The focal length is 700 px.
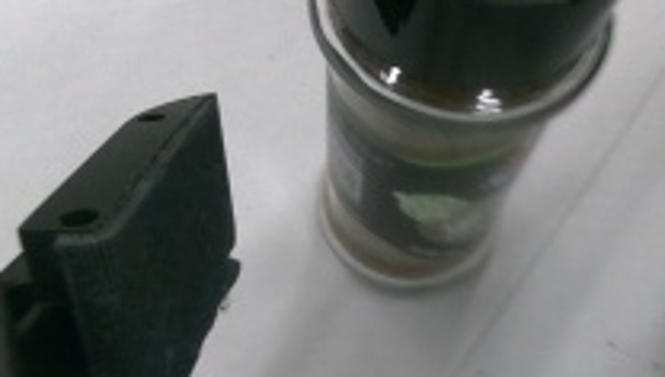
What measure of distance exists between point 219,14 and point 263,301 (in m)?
0.080

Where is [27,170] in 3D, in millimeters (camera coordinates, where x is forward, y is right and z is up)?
(171, -69, 4)

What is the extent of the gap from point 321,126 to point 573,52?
9.9cm

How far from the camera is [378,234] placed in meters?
0.133

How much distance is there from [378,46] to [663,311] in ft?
0.356

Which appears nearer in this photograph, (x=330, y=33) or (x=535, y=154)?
(x=330, y=33)

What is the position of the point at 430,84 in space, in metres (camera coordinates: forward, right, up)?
(0.090, 0.013, 0.013)

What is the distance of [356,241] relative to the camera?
144mm

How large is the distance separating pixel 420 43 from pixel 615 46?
12.7cm

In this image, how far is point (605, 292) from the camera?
0.514ft

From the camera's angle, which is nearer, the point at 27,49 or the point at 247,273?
the point at 247,273

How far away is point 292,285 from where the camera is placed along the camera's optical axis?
15.9 centimetres

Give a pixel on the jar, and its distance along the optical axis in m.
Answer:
(449, 126), 0.093 m

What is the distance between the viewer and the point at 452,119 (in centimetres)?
9.2

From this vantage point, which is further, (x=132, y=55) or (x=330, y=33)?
(x=132, y=55)

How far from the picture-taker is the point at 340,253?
0.156m

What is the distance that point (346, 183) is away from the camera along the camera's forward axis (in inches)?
4.92

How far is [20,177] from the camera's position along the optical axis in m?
0.170
